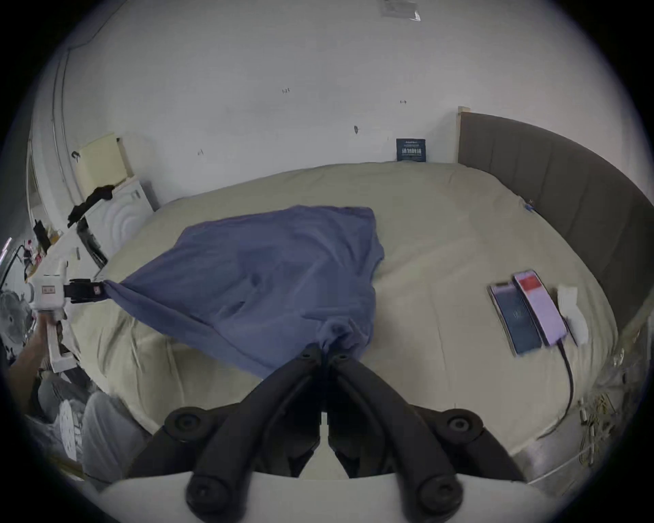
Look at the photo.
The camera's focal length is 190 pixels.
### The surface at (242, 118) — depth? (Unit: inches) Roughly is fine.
33 in

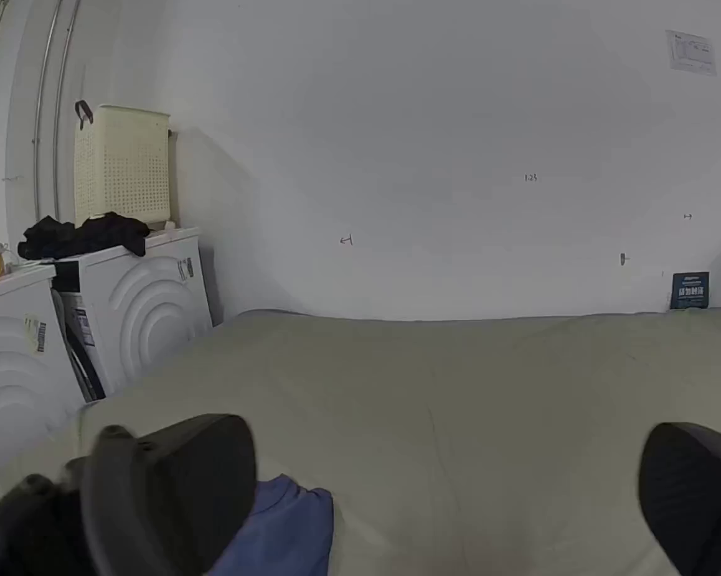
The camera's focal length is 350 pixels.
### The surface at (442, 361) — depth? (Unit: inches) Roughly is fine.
33 in

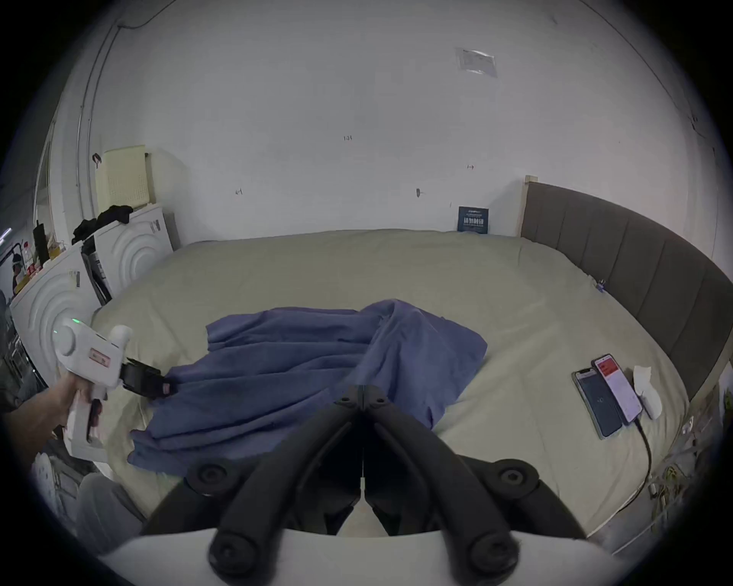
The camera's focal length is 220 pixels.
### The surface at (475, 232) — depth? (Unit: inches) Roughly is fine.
40 in

